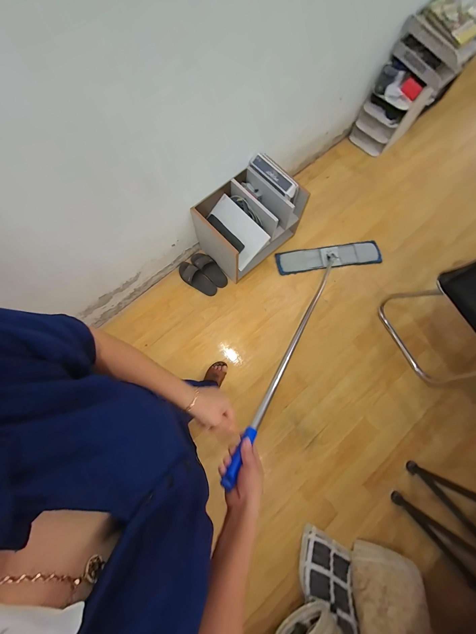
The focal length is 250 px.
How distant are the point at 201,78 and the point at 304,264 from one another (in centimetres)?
97.5

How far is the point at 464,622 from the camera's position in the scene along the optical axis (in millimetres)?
1037

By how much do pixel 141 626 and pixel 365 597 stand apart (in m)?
1.277

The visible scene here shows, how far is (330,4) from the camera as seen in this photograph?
40.37 inches

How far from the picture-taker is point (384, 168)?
65.42 inches

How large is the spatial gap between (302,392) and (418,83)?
5.842 ft

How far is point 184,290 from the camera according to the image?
4.665ft

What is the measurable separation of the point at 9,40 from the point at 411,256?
5.807 ft

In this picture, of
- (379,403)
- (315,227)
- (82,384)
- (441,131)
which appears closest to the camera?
(82,384)

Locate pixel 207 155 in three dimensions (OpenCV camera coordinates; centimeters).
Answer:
(-12.1, -63.5, 97.8)

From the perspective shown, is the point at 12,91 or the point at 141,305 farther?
the point at 141,305

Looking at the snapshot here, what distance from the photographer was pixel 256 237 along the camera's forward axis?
4.036 ft

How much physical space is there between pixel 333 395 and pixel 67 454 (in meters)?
1.275

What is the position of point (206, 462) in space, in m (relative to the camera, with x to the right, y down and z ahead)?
(-0.147, 0.686, 1.173)

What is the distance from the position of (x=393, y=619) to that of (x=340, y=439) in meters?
0.597

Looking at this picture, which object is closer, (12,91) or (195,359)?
(12,91)

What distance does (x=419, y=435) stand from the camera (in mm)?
1233

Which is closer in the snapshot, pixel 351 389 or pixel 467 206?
pixel 351 389

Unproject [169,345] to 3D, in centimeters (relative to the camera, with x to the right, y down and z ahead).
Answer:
(-36.4, 14.8, 131.2)

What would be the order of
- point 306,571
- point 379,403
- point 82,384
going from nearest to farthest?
1. point 82,384
2. point 306,571
3. point 379,403

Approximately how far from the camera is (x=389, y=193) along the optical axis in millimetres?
1619

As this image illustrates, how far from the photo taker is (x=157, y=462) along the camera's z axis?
0.265 meters

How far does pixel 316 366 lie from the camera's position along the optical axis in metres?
1.279
